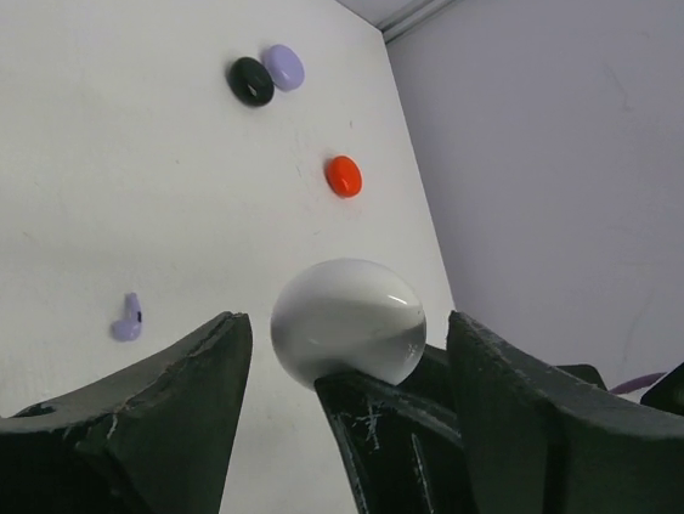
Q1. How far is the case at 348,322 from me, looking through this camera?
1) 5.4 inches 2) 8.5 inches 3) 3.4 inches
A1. 1

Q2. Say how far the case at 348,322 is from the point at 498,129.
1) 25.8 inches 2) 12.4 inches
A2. 1

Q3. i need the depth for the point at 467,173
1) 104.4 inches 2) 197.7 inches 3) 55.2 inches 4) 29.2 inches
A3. 4

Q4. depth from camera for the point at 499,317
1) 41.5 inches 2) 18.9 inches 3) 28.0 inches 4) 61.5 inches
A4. 3

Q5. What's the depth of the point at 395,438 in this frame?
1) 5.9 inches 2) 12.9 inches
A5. 1

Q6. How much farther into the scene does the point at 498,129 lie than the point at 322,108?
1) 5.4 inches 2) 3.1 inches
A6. 1

